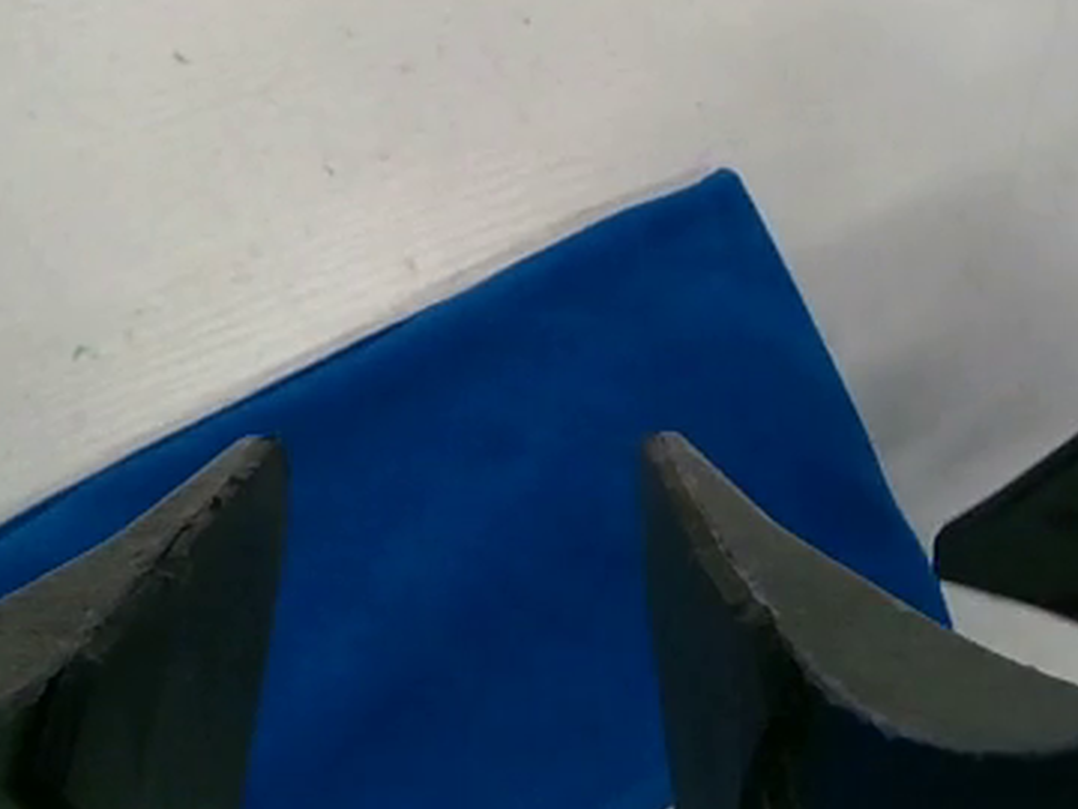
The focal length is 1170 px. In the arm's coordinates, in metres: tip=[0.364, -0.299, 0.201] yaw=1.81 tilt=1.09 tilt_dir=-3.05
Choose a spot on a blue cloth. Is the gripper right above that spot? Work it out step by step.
Blue cloth: at (459, 732)
Going straight down, the gripper lands at: (315, 488)
Gap right in the image ≈ 0.042 m
Gap up in the image ≈ -0.066 m
Image right, in the arm's axes = (cos(yaw), sin(yaw)) = (cos(1.81), sin(1.81)) = (-0.237, 0.972)
Image up, in the arm's axes = (-sin(yaw), cos(yaw)) = (-0.972, -0.237)
Move = gap right × image right + gap up × image up = 0.042 × (-0.237, 0.972) + (-0.066) × (-0.972, -0.237) = (0.054, 0.056) m
Target = tip + move = (0.364, -0.299) + (0.054, 0.056) = (0.418, -0.243) m
Length of the move = √(0.054² + 0.056²) = 0.078 m
Lined up (within 0.02 m)? 0.078 ≥ 0.02, so no
